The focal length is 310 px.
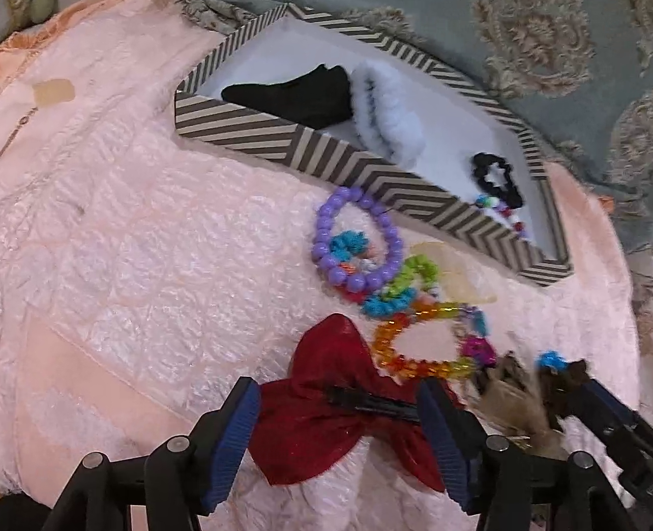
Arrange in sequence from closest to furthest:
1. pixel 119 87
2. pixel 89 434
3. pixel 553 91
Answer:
pixel 89 434 → pixel 119 87 → pixel 553 91

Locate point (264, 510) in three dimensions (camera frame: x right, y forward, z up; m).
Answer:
(-0.027, 0.098, -0.100)

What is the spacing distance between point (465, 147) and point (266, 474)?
12.63 inches

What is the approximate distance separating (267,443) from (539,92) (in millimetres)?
509

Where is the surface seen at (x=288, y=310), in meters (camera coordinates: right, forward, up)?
(-0.018, 0.147, -0.021)

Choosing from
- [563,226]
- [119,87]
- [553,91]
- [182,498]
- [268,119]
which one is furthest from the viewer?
[553,91]

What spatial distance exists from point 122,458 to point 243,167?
0.163 meters

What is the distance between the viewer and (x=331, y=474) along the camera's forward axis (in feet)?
0.374

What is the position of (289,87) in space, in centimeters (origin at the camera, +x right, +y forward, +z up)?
(-2.6, 19.2, 12.5)

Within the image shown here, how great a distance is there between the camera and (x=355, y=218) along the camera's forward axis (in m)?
0.190

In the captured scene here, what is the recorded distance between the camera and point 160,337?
0.388 ft

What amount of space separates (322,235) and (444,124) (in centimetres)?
21.7

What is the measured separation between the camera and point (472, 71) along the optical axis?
31.9 centimetres

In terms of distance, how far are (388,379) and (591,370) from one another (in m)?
0.257

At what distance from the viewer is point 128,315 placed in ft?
0.382

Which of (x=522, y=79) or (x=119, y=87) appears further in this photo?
(x=522, y=79)

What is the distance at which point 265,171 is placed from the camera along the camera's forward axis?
7.06 inches

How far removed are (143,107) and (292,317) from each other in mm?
172

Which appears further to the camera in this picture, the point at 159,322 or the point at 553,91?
the point at 553,91

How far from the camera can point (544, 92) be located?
1.047 ft

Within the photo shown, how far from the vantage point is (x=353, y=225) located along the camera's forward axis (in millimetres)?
187

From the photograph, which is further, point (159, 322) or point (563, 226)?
point (563, 226)

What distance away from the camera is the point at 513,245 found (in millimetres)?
203
